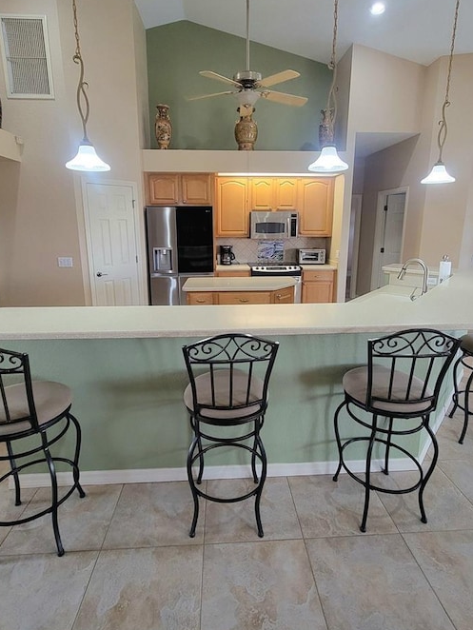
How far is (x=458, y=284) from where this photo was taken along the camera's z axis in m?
2.61

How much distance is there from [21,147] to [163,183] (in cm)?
162

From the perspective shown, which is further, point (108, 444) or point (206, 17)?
point (206, 17)

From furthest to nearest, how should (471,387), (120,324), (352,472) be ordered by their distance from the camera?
(471,387), (352,472), (120,324)

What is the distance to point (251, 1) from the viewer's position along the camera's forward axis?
3.54 metres

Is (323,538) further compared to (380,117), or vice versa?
(380,117)

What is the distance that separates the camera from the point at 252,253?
527 centimetres

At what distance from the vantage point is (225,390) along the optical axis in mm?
1635

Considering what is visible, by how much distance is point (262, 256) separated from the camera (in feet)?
17.3

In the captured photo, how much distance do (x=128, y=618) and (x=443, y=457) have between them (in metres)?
1.98

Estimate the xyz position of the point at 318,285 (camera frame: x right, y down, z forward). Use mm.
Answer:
(1212, -475, 4916)

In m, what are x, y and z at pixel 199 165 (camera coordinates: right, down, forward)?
(-0.49, -2.00, 4.22)

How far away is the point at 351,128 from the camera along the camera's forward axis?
13.6 ft

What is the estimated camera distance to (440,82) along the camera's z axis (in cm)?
379

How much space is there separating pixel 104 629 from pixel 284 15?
17.7 feet

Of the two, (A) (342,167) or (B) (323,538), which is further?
(A) (342,167)

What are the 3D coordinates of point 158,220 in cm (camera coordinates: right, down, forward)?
(-102, -126, 423)

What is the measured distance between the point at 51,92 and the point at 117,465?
3.82m

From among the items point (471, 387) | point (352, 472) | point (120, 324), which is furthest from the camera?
point (471, 387)

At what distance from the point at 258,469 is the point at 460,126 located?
178 inches

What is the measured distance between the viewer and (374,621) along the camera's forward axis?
142cm

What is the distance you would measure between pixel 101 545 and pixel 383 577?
4.24 feet

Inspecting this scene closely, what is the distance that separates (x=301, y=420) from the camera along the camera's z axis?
2.04 meters
